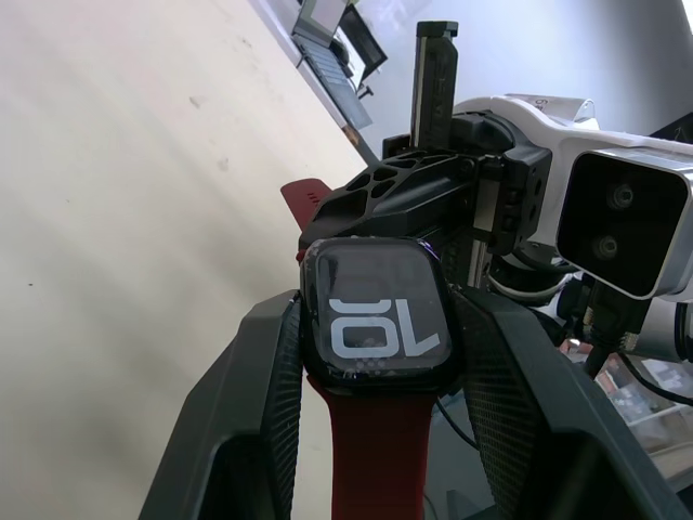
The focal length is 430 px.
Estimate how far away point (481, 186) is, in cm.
14.3
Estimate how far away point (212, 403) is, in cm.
6.2
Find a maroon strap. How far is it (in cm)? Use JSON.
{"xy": [379, 432], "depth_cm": 8.6}
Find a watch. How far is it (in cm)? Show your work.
Pixel: (381, 341)
Edge pixels: (309, 378), (458, 378)
Apparent size = 458 - 309 = 149 px
Actual size ≈ 3.0 cm
Depth = focal length * actual size / apparent size = 430 * 3.0 / 149 = 8.7 cm
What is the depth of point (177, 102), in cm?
28.2
